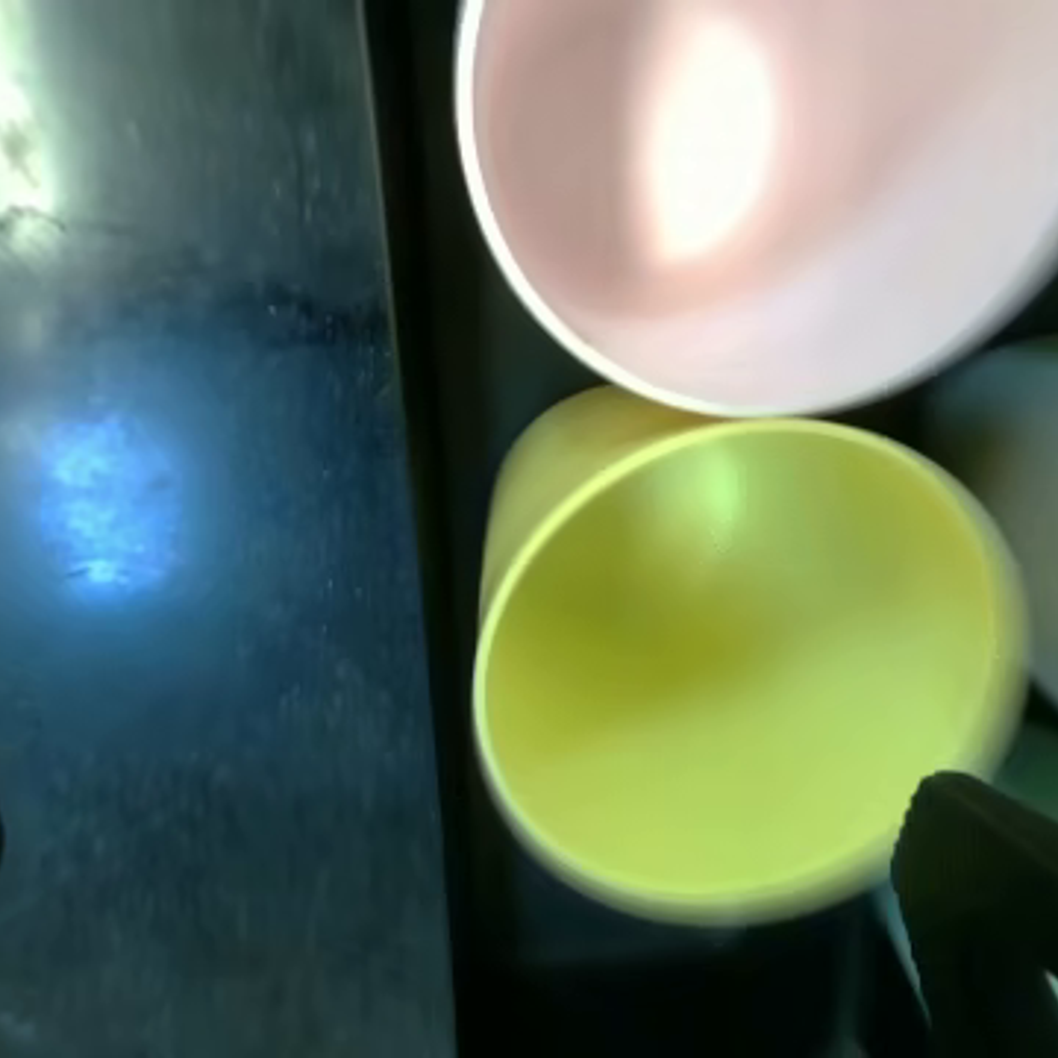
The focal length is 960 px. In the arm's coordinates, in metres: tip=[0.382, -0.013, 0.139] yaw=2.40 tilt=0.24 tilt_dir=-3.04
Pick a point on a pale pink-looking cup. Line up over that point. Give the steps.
Pale pink-looking cup: pixel (768, 177)
Going straight down, the gripper lands at: (347, 539)
Gap right in the image ~ 0.081 m
Gap up in the image ~ 0.074 m
Image right, in the arm's axes = (cos(yaw), sin(yaw)) = (cos(2.40), sin(2.40)) = (-0.737, 0.675)
Image up, in the arm's axes = (-sin(yaw), cos(yaw)) = (-0.675, -0.737)
Move = gap right * image right + gap up * image up = 0.081 * (-0.737, 0.675) + 0.074 * (-0.675, -0.737) = (-0.110, 0.000) m
Target = tip + move = (0.382, -0.013) + (-0.110, 0.000) = (0.272, -0.013) m
Length of the move = sqrt((-0.110)**2 + 0.000**2) = 0.110 m
Lined up before moving (within 0.02 m)? 0.110 >= 0.02, so no
